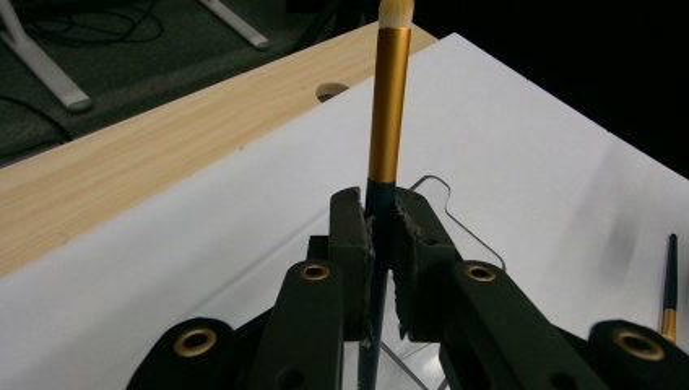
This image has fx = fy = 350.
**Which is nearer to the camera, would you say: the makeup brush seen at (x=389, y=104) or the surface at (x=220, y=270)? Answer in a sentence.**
Comparing the makeup brush seen at (x=389, y=104) with the surface at (x=220, y=270), the nearer to the camera is the makeup brush seen at (x=389, y=104).

